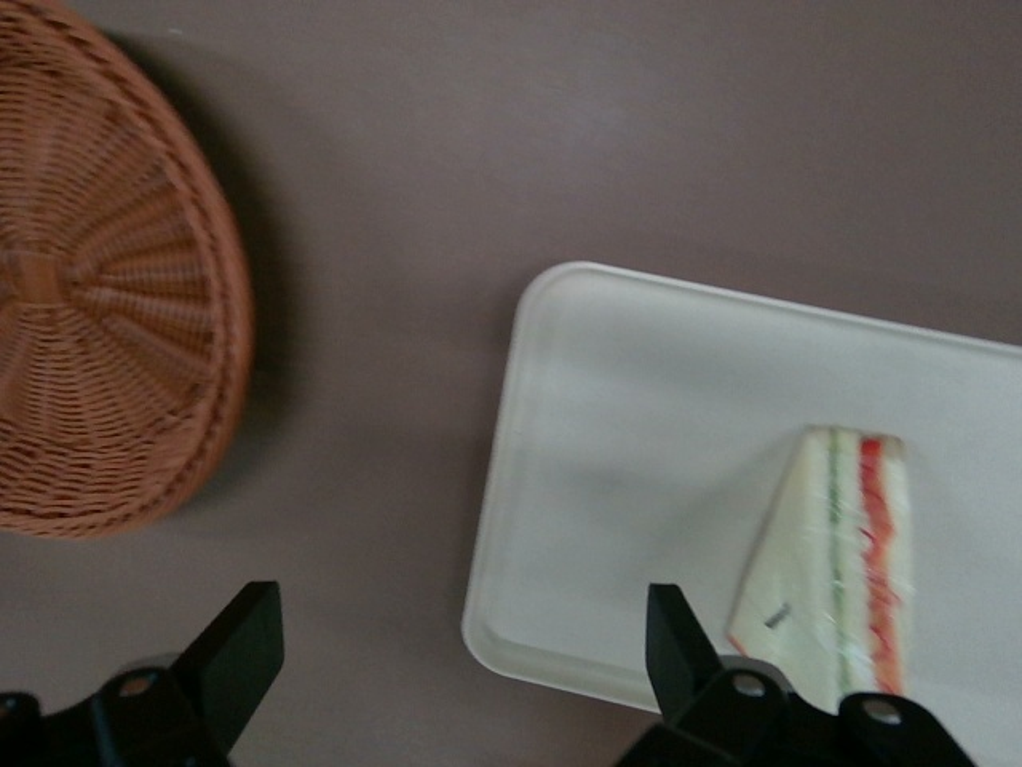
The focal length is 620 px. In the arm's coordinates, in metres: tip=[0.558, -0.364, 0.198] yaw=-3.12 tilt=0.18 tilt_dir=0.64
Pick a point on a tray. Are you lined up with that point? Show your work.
Tray: at (661, 398)
Where the gripper would land: (542, 393)
Error right in the picture ≈ 0.066 m
Error up in the picture ≈ -0.001 m
Picture right, in the arm's axes = (cos(yaw), sin(yaw)) = (cos(-3.12), sin(-3.12)) = (-1.000, -0.022)
Picture up, in the arm's axes = (-sin(yaw), cos(yaw)) = (0.022, -1.000)
Move = error right × picture right + error up × picture up = 0.066 × (-1.000, -0.022) + (-0.001) × (0.022, -1.000) = (-0.066, 0.000) m
Goal = tip + move = (0.558, -0.364) + (-0.066, 0.000) = (0.492, -0.364) m
Length of the move = √((-0.066)² + 0.000²) = 0.066 m
Lined up (within 0.02 m)? 0.066 ≥ 0.02, so no
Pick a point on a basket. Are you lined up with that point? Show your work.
Basket: at (125, 302)
Where the gripper would land: (542, 393)
Error right in the picture ≈ -0.238 m
Error up in the picture ≈ 0.051 m
Picture right, in the arm's axes = (cos(yaw), sin(yaw)) = (cos(-3.12), sin(-3.12)) = (-1.000, -0.022)
Picture up, in the arm's axes = (-sin(yaw), cos(yaw)) = (0.022, -1.000)
Move = error right × picture right + error up × picture up = -0.238 × (-1.000, -0.022) + 0.051 × (0.022, -1.000) = (0.239, -0.046) m
Goal = tip + move = (0.558, -0.364) + (0.239, -0.046) = (0.797, -0.410) m
Length of the move = √(0.239² + (-0.046)²) = 0.243 m
Lined up (within 0.02 m)? 0.243 ≥ 0.02, so no
